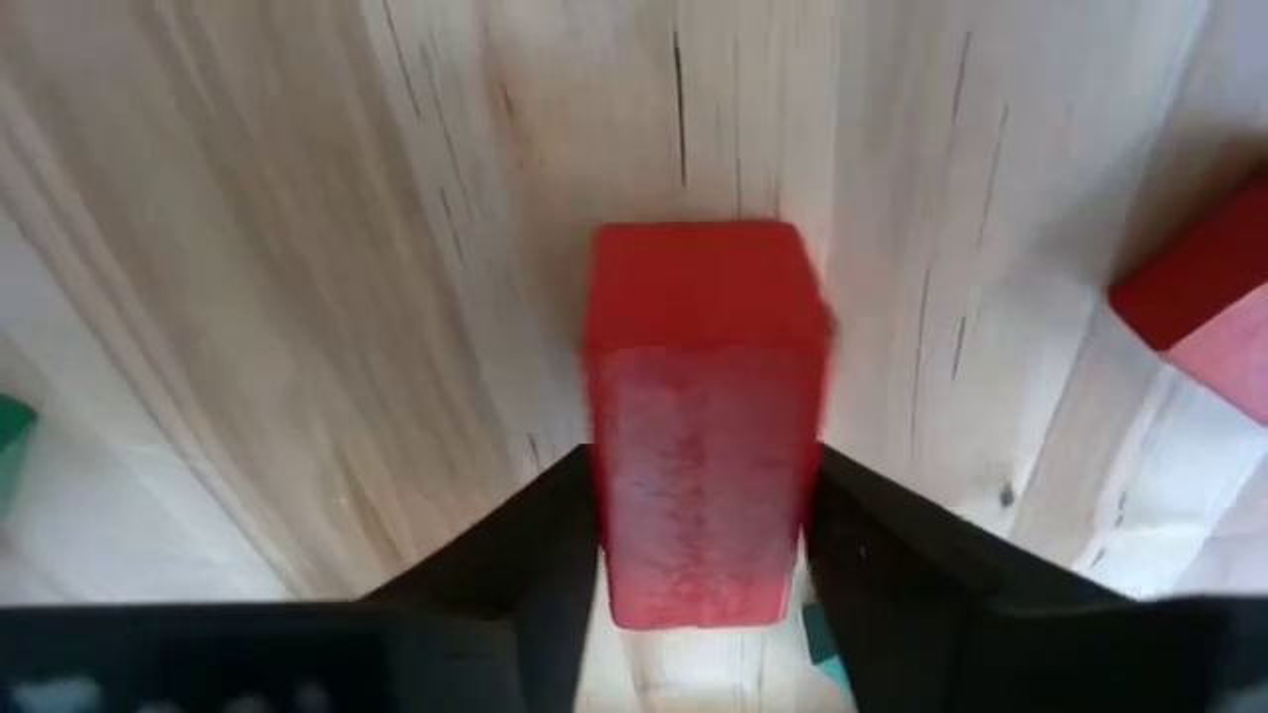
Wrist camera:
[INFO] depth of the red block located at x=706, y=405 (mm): 80
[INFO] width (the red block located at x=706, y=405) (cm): 2.9
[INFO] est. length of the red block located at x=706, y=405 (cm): 6.5
